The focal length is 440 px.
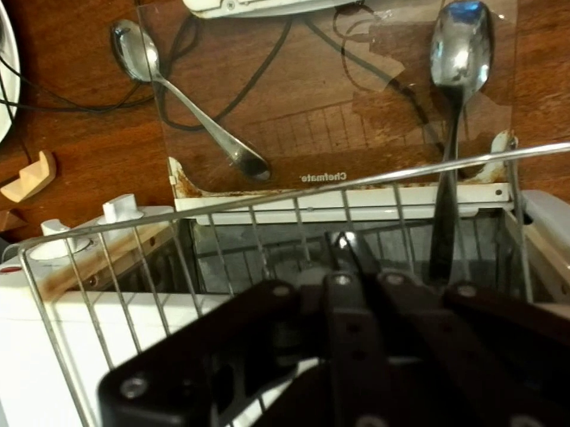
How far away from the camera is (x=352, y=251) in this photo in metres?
0.150

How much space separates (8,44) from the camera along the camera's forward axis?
0.396 m

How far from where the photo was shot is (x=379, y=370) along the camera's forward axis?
0.084 metres

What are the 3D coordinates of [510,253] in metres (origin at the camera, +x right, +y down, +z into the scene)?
(0.160, 0.029, 0.320)

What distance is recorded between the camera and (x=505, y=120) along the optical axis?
32.0 centimetres

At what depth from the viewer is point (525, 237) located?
0.948ft

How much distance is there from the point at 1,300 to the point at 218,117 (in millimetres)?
228

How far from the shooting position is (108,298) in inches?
9.33

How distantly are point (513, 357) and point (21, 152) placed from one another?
19.45 inches

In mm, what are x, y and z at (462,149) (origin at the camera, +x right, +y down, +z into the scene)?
(131, -47, 331)

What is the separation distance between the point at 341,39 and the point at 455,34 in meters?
0.092

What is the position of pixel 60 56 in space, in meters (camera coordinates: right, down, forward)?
(-0.218, -0.153, 0.413)

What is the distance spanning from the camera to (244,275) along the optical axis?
41.0 centimetres

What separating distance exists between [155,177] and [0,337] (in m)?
0.210

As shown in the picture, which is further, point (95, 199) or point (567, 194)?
point (95, 199)

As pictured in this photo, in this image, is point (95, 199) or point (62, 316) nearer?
point (62, 316)

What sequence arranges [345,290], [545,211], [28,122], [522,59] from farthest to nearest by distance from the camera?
[28,122], [522,59], [545,211], [345,290]

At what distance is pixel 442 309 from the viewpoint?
107 millimetres

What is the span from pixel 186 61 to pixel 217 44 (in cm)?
3.3

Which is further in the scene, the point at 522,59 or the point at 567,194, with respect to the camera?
the point at 567,194

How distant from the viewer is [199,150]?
407 millimetres

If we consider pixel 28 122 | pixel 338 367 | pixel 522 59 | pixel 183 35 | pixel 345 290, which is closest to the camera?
pixel 338 367

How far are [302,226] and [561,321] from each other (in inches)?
10.60
